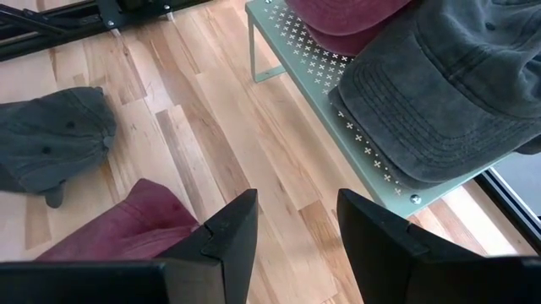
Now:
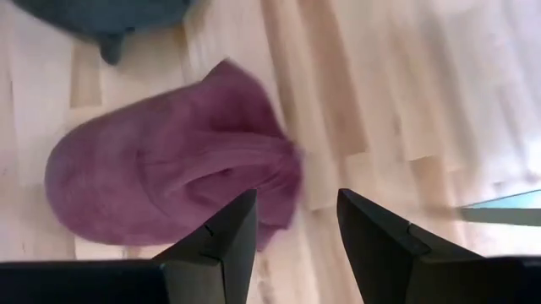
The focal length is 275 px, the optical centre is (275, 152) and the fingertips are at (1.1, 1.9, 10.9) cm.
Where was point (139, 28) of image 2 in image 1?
[71, 177]
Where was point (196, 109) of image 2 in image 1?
[118, 222]
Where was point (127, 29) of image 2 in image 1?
[60, 182]
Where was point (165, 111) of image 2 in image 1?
[94, 231]
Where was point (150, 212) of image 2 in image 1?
out of view
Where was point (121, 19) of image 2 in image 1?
[55, 176]
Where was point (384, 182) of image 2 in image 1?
[281, 233]
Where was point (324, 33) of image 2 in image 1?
[212, 139]
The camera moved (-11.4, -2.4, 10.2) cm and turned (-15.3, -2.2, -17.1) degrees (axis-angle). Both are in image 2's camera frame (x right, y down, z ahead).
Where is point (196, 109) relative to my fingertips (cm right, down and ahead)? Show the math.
Same point in image 1: (118, 222)
Lens distortion: small
With the camera's turn undone = (118, 222) rotated by (15.3, 2.2, 17.1) degrees = (131, 102)
Shift in x = 131 - 196 = -65 px
Pixels from centre = 131 - 275 = -144 px
Depth = (focal length × move right - pixels from centre × move ahead) / shift = (275 × (-11.4) - (-144) × 10.2) / (-65) = (-3135 - (-1468.8)) / (-65) = -1666.2 / (-65) = 25.6 cm
Right of the camera = (x - centre x) × depth / focal length = (196 - 275) × 25.6 / 275 = -7.4 cm
Down from the camera = (y - centre y) × depth / focal length = (109 - 152) × 25.6 / 275 = -4.0 cm
From the fingertips = (right, down, depth) - fingertips = (-7.4, -4.0, 25.6) - (1.1, 1.9, 10.9) = (-8.5, -5.9, 14.7) cm
Between the fingers? no
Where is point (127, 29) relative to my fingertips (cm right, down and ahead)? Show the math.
Same point in image 1: (60, 182)
Lens distortion: small
With the camera's turn undone = (60, 182) rotated by (15.3, 2.2, 17.1) degrees = (80, 45)
Shift in x = 80 - 127 = -47 px
Pixels from centre = 80 - 275 = -195 px
Depth = (focal length × move right - pixels from centre × move ahead) / shift = (275 × (-11.4) - (-195) × 10.2) / (-47) = (-3135 - (-1989)) / (-47) = -1146 / (-47) = 24.4 cm
Right of the camera ≈ -13.3 cm
Down from the camera ≈ -11.1 cm
From the fingertips = (right, down, depth) - fingertips = (-13.3, -11.1, 24.4) - (1.1, 1.9, 10.9) = (-14.4, -13.0, 13.5) cm
Between the fingers? no
